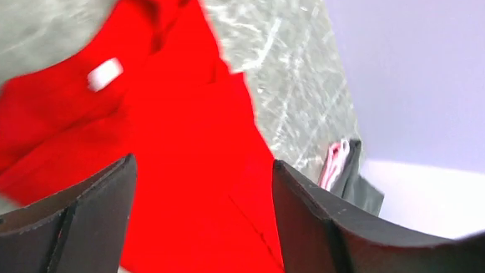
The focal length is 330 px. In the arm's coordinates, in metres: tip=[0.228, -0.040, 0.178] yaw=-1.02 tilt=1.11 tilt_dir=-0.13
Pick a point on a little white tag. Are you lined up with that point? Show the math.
Little white tag: pixel (102, 76)
Where the gripper would land if it went straight down: (40, 132)
Offset right in the image ≈ 0.052 m
Offset up in the image ≈ 0.044 m
Image right, in the arm's axes = (cos(yaw), sin(yaw)) = (cos(-1.02), sin(-1.02)) = (0.523, -0.852)
Image up, in the arm's axes = (-sin(yaw), cos(yaw)) = (0.852, 0.523)
Move = offset right × image right + offset up × image up = 0.052 × (0.523, -0.852) + 0.044 × (0.852, 0.523) = (0.065, -0.021) m
New position = tip + move = (0.228, -0.040) + (0.065, -0.021) = (0.293, -0.061) m
Distance to move = √(0.065² + (-0.021)²) = 0.068 m
Lined up (within 0.02 m)? 0.068 ≥ 0.02, so no
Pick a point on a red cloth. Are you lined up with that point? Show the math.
Red cloth: pixel (202, 243)
Where the gripper would land if it went straight down: (40, 132)
Offset right in the image ≈ 0.197 m
Offset up in the image ≈ -0.166 m
Image right, in the arm's axes = (cos(yaw), sin(yaw)) = (cos(-1.02), sin(-1.02)) = (0.523, -0.852)
Image up, in the arm's axes = (-sin(yaw), cos(yaw)) = (0.852, 0.523)
Move = offset right × image right + offset up × image up = 0.197 × (0.523, -0.852) + (-0.166) × (0.852, 0.523) = (-0.038, -0.255) m
New position = tip + move = (0.228, -0.040) + (-0.038, -0.255) = (0.190, -0.295) m
Distance to move = √((-0.038)² + (-0.255)²) = 0.258 m
Lined up (within 0.02 m)? 0.258 ≥ 0.02, so no
